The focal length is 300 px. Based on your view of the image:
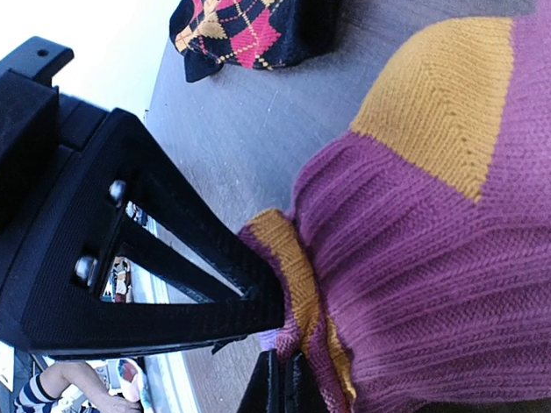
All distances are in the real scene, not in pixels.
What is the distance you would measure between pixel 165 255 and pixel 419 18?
0.119 metres

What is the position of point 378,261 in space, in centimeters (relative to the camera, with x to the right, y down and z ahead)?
(2.5, 1.4, 6.9)

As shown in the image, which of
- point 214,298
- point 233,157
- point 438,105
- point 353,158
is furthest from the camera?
point 233,157

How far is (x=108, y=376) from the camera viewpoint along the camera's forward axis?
78.0 centimetres

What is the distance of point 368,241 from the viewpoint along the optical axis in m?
0.072

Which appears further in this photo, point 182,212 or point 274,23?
point 274,23

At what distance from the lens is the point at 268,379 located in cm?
7.3

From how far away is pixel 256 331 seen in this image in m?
0.082

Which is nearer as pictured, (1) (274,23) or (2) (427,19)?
(2) (427,19)

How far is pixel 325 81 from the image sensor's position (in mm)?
101

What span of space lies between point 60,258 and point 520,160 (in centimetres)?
8.9

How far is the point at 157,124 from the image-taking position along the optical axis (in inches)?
16.78

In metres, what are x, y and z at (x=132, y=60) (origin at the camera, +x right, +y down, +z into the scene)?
(-0.307, -0.312, 0.533)

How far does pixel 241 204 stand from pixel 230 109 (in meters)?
0.064

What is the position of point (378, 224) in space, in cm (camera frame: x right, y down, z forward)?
(2.5, 0.4, 6.9)

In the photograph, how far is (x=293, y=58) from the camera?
0.344 ft

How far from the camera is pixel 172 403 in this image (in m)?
0.290

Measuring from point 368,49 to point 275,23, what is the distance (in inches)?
2.03

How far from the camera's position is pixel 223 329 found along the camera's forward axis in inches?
2.95

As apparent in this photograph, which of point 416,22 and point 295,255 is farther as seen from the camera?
point 295,255

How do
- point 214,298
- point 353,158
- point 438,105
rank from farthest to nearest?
point 214,298, point 353,158, point 438,105

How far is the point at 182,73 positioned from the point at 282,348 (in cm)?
31.5
